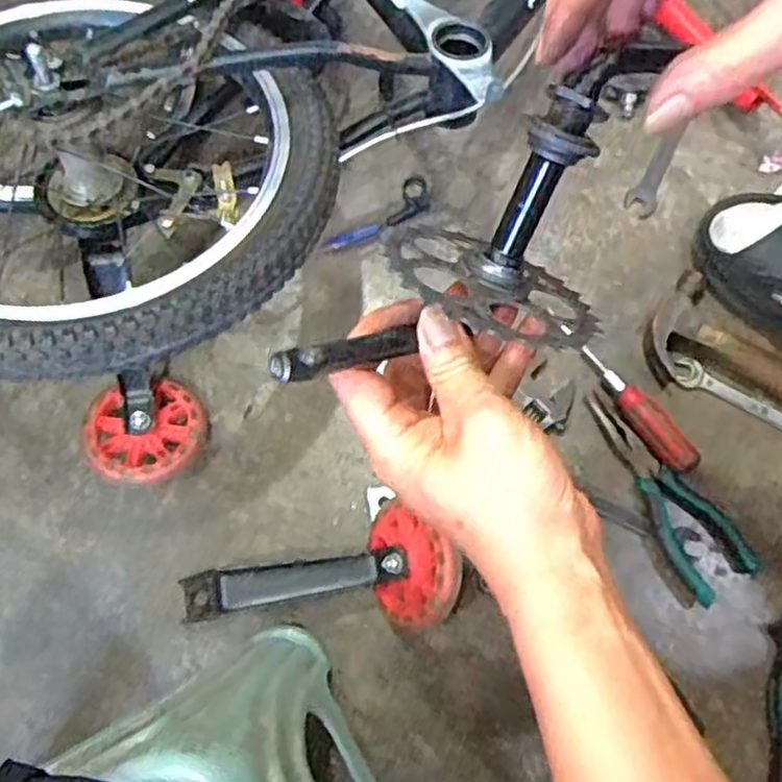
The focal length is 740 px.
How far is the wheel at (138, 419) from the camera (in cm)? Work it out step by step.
Edges: (82, 426), (210, 426)
Real span parallel to the image plane ≈ 11.2 cm
Span in the image = 210 - 82 = 128 px
Depth = focal length · real span / span in the image = 740 · 11.2 / 128 = 64.8 cm
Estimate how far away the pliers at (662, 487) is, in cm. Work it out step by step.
Edges: (592, 391), (710, 606)
Real span parallel to the image plane ≈ 20.7 cm
Span in the image = √((710 - 592)² + (606 - 391)²) = 245 px
Depth = focal length · real span / span in the image = 740 · 20.7 / 245 = 62.5 cm
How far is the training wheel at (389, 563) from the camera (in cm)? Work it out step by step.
Edges: (180, 581), (461, 588)
Real span parallel to the image plane ≈ 22.8 cm
Span in the image = √((461 - 180)² + (588 - 581)²) = 281 px
Depth = focal length · real span / span in the image = 740 · 22.8 / 281 = 60.0 cm
